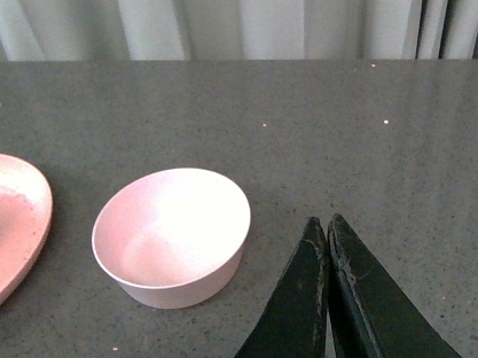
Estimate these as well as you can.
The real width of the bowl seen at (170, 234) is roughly 120 mm.
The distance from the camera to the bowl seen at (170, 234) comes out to 398 mm.
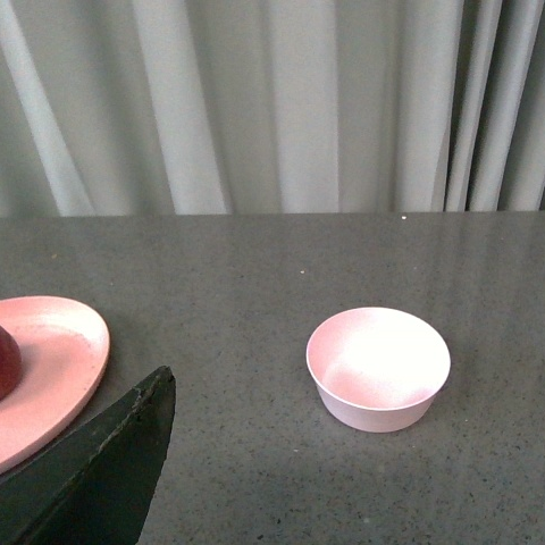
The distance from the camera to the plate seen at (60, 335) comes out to 475 mm.
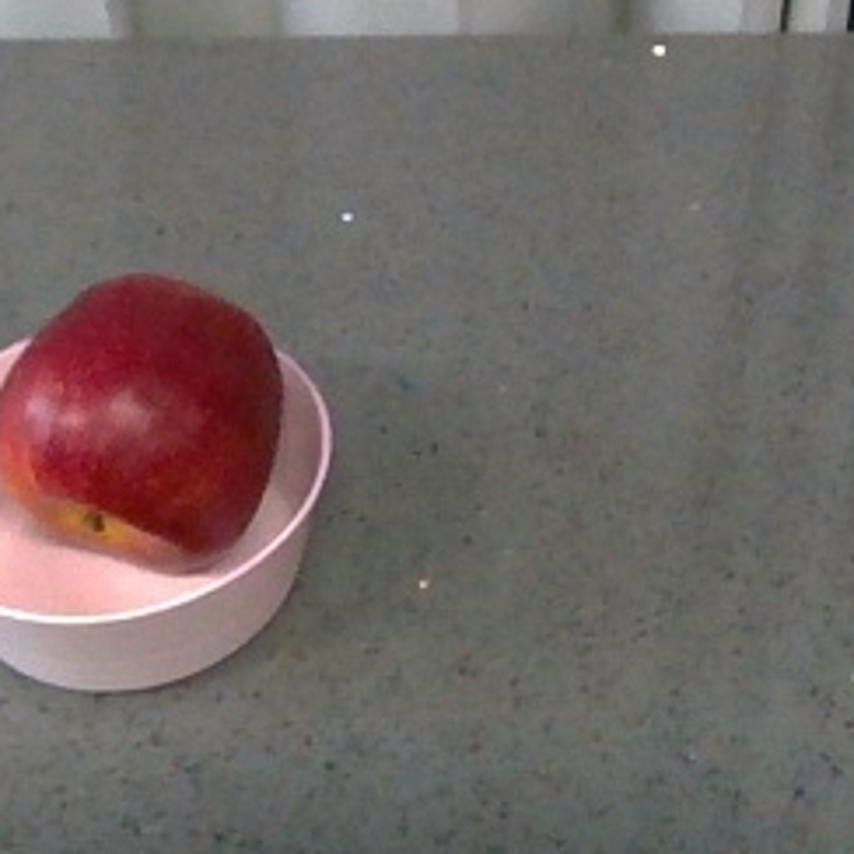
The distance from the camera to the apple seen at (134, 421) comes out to 366 mm.
